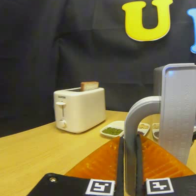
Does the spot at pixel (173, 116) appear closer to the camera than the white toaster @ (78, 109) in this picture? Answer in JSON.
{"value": true}
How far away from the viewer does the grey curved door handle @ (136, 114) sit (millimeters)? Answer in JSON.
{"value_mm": 128}
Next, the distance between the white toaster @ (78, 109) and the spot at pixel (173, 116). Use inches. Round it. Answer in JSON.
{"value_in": 17}
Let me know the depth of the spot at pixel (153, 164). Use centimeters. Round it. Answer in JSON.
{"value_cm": 9}
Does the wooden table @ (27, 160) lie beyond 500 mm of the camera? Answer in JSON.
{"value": false}
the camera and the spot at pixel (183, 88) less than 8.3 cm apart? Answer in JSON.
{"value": false}
